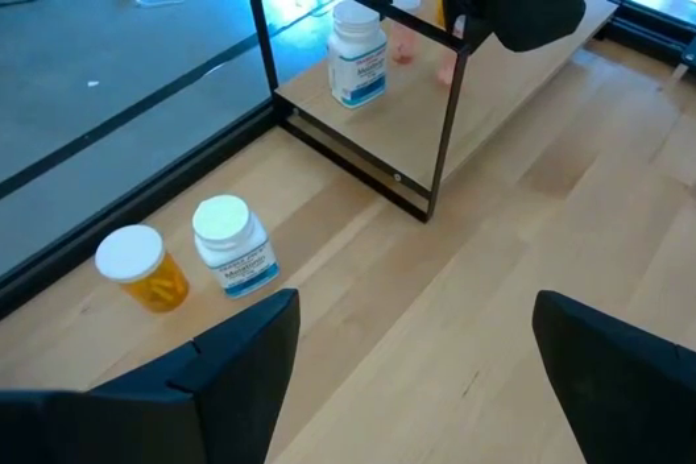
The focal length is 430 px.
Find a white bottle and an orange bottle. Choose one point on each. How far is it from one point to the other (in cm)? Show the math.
White bottle: pixel (232, 244), depth ≈ 29.8 cm
Orange bottle: pixel (144, 268), depth ≈ 29.3 cm
Gap across the image ≈ 6.2 cm
Depth gap = 29.8 - 29.3 = 0.5 cm
Total distance = √(gap across the image² + depth gap²) = √(6.2² + 0.5²) = 6.2 cm
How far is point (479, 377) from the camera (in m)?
0.325
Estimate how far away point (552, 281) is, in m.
0.371
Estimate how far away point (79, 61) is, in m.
1.785
